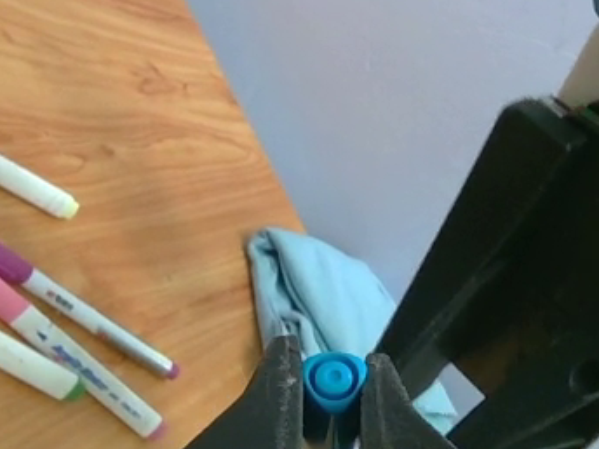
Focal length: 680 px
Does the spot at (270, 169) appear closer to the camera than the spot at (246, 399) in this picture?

nope

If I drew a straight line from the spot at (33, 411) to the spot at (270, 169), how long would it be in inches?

16.8 inches

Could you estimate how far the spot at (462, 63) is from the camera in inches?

26.8 inches

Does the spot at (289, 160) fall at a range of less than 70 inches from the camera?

yep

